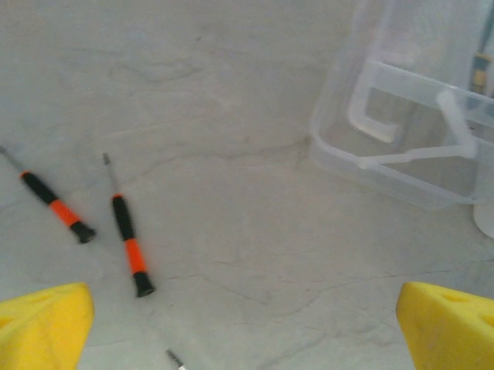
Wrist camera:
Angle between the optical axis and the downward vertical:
24 degrees
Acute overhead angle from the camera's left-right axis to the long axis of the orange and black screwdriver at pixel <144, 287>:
66 degrees
